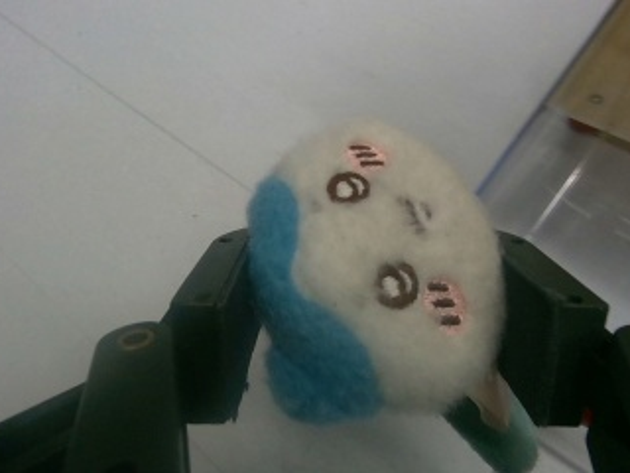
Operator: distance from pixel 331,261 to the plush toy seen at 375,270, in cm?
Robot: About 0.7 centimetres.
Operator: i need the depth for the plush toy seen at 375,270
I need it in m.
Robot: About 0.064 metres.
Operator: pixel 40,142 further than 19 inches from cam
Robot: No.
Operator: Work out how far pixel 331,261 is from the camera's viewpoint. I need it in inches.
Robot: About 2.6 inches.
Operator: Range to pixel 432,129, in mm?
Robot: About 202 millimetres.
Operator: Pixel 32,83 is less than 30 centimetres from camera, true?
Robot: Yes.
